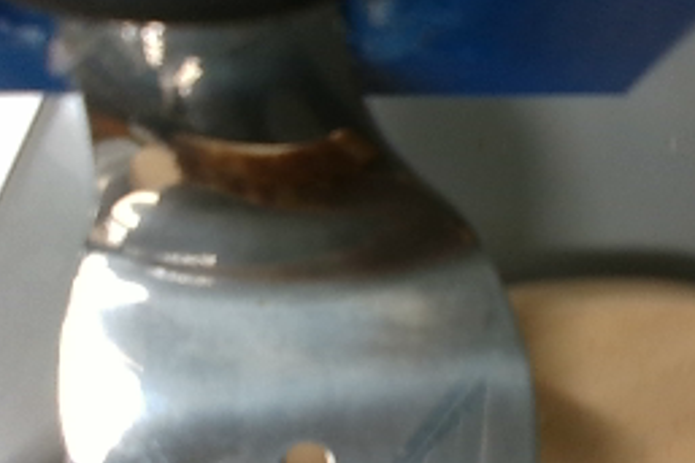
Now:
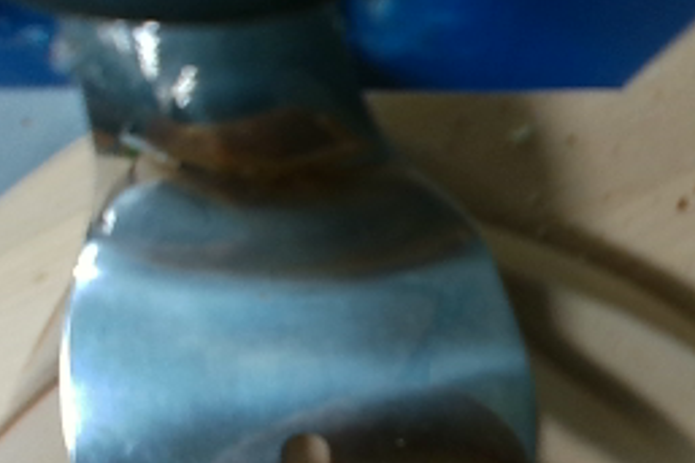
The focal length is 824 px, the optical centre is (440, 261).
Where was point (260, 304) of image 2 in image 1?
moved
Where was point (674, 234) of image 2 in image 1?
out of view
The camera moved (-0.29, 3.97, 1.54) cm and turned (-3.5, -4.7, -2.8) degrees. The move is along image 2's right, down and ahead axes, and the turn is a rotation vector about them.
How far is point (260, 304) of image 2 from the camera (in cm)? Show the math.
Match in image 1: it moved, so can't triangulate
Depth ≈ 7.5 cm
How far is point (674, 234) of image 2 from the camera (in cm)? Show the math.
Match in image 1: out of view, so can't triangulate
Depth ≈ 11.0 cm
